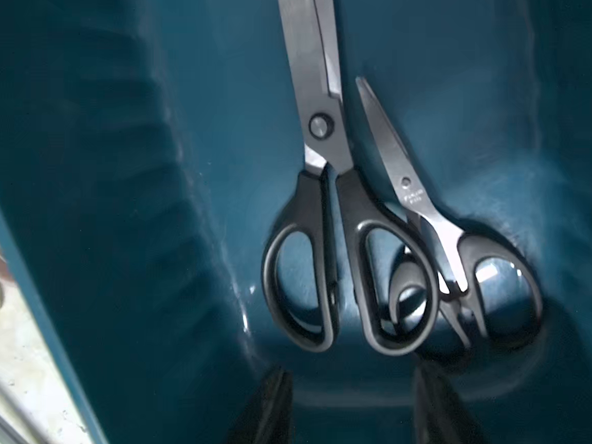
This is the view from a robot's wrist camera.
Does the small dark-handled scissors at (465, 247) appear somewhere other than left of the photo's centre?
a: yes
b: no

a

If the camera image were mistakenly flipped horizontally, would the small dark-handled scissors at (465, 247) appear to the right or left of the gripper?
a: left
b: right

a

